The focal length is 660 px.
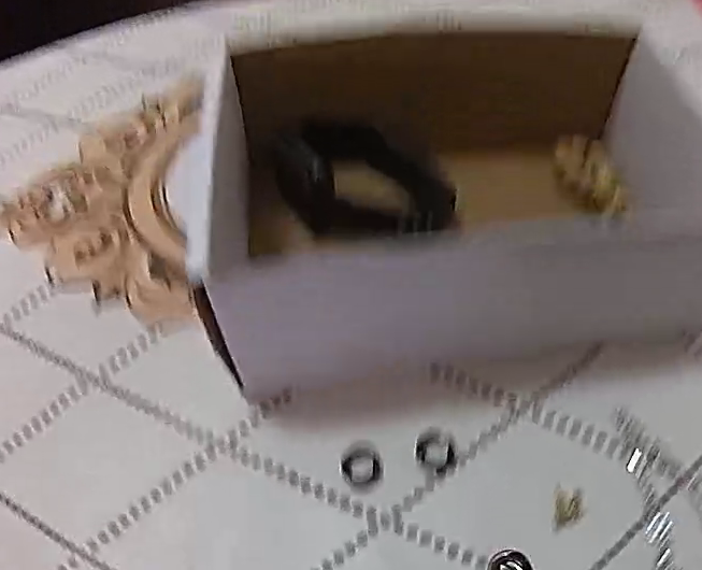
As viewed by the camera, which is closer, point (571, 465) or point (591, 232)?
point (591, 232)

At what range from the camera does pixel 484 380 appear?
9.11 inches

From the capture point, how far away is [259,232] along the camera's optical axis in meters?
0.27

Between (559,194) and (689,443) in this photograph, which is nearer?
(689,443)

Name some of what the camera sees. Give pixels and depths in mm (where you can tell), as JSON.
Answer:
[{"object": "silver link bracelet", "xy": [684, 554]}, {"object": "open white box", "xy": [485, 307], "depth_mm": 205}, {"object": "small gold earring", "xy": [568, 506], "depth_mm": 201}, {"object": "black bracelet", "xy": [361, 183]}]

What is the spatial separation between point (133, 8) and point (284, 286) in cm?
142.3

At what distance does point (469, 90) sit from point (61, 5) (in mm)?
1513

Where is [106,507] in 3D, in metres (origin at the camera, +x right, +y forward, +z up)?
(-0.089, 0.213, -0.071)

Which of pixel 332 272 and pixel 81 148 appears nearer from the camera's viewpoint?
pixel 332 272

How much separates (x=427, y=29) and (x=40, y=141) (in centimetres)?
22.2

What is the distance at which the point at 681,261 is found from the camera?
0.20 m

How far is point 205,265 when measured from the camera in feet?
0.59

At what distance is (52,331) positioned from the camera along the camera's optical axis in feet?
0.85

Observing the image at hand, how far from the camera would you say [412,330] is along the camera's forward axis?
0.21 m

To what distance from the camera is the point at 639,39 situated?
0.26m

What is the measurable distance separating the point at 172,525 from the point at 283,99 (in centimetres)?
17.1

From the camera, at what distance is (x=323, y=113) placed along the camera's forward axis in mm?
281

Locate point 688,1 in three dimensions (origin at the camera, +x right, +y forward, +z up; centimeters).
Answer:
(23.2, 41.9, 22.7)
